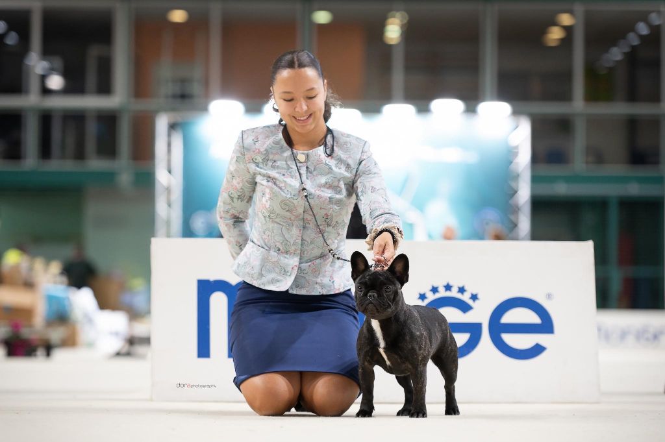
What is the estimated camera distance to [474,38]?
59.0 feet

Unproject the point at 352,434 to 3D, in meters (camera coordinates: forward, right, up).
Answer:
(3.19, 0.07, -0.73)

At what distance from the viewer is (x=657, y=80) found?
18609mm

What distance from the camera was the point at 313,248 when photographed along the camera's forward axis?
4055 millimetres

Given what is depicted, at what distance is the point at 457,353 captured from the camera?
407 cm

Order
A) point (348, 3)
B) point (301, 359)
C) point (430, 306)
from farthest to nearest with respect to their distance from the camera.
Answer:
point (348, 3) > point (430, 306) > point (301, 359)

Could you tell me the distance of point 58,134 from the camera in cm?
1784

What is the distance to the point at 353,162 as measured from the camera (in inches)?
158

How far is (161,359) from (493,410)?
1.87 meters

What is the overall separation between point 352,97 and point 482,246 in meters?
12.2

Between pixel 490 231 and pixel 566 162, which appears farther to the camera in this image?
pixel 566 162

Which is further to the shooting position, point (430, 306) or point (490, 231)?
point (490, 231)

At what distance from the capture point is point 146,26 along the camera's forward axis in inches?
702

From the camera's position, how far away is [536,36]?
18.1 metres

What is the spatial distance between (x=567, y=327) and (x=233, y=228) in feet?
6.83

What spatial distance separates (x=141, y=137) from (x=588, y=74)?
8.82 m

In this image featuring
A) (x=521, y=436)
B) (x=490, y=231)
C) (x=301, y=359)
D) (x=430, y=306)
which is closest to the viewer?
(x=521, y=436)

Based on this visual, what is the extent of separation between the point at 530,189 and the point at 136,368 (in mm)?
10580

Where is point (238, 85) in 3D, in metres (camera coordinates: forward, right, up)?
(17.59, -1.77, 2.55)

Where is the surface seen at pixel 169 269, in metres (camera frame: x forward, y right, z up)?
(5.31, -0.92, -0.27)

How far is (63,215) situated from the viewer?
20.1m

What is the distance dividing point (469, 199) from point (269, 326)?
28.9 ft

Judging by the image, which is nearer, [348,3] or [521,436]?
[521,436]
